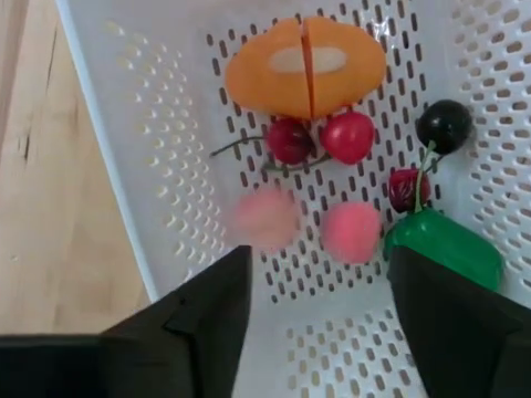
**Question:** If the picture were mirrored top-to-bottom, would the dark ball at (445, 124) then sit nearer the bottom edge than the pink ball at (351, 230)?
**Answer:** yes

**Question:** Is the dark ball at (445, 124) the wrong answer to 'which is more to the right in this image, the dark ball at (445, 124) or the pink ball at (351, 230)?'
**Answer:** no

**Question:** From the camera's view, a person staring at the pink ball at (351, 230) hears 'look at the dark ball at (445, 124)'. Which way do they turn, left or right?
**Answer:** right

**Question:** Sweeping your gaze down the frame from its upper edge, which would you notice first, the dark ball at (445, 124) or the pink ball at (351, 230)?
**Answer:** the dark ball

